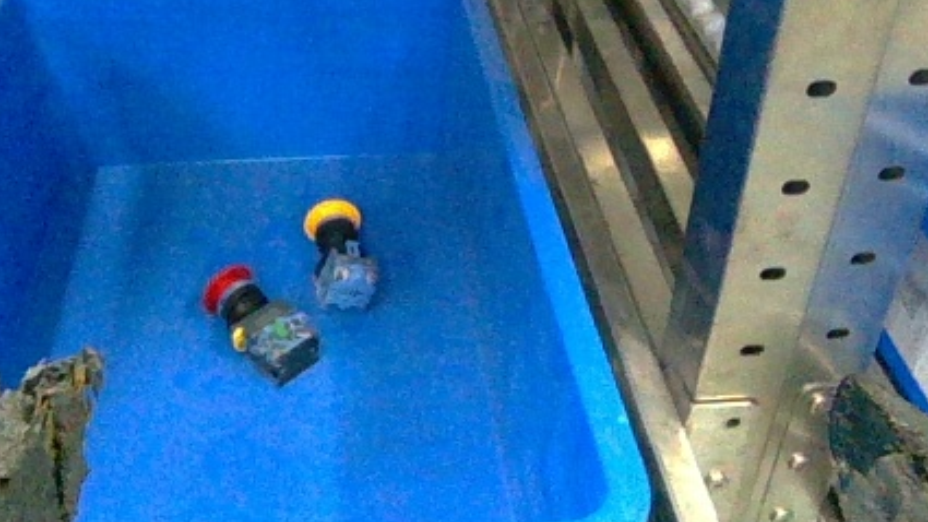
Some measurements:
How should the jaws travel relative to themselves to get to the box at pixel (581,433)? Reply in plain English. -> The fingertips need to go 6.8 cm to the right, 17.7 cm down and 17.1 cm forward.
For the perforated steel post, what's the left/right correction for the gripper? Reply in plain English. -> Around 16.7 cm to the right.
